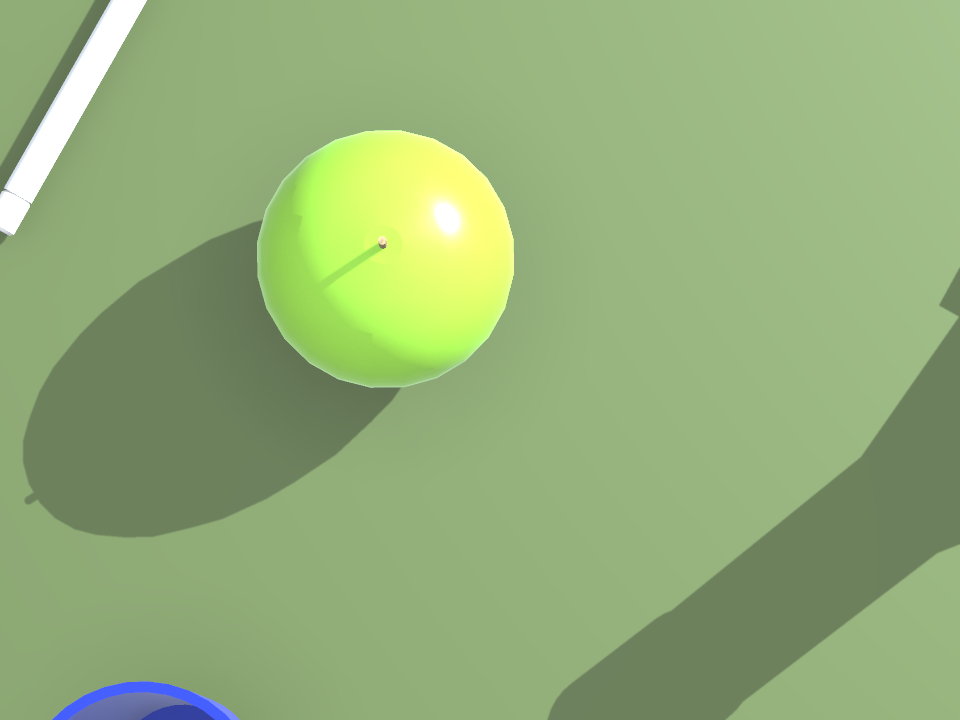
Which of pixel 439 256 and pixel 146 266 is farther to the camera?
pixel 146 266

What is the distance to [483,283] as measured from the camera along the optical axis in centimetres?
73.7

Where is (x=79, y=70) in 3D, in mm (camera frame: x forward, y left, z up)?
(792, 131, 94)

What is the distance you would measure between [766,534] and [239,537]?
0.564ft

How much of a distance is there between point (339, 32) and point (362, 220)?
4.09 inches

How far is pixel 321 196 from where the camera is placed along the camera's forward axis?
0.732m

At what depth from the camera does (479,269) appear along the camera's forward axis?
0.735 metres

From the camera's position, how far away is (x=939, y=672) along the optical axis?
0.792 metres

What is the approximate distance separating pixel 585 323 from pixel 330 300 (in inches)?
4.17

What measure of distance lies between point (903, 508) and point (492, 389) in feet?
0.459

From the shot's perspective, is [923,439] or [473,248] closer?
[473,248]

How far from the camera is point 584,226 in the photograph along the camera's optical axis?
0.801m

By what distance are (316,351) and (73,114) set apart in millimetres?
124

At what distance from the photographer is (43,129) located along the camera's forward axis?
791 millimetres

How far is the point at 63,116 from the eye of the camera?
31.14 inches

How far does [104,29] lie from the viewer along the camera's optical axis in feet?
2.603

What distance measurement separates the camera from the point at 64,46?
803 mm

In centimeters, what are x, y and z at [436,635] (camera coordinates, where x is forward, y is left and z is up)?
(79.0, 1.4, -9.0)

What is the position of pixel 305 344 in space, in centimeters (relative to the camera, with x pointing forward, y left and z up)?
(74.4, 5.3, 0.5)
